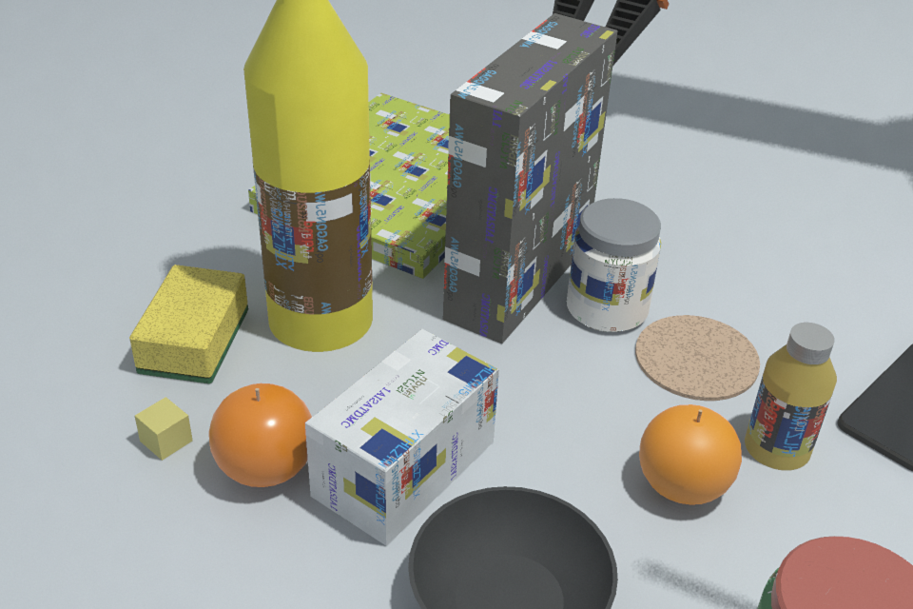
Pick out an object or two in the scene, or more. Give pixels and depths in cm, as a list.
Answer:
- box (401, 434): 72.2 cm
- jar (613, 265): 87.4 cm

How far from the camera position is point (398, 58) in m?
1.302

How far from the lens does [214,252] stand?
994 mm

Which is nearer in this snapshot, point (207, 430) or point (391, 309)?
point (207, 430)

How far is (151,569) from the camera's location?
0.723m

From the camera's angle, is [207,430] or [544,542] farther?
[207,430]

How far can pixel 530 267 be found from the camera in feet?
2.960

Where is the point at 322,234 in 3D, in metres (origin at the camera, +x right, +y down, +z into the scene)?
(-0.100, -0.052, 0.821)

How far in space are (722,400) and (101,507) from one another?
474 millimetres

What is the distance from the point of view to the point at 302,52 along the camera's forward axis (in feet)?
2.432

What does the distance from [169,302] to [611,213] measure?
36.4 cm

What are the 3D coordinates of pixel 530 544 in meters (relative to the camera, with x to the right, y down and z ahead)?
(0.050, 0.162, 0.738)

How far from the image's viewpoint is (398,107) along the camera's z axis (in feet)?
3.802

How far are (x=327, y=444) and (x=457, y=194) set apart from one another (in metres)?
0.231

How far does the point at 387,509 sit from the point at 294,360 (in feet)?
0.676

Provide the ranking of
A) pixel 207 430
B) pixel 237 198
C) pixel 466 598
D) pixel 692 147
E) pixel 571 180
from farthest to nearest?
pixel 692 147, pixel 237 198, pixel 571 180, pixel 207 430, pixel 466 598

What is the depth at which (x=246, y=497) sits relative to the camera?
77.3cm

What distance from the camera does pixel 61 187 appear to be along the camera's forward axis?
3.498 ft
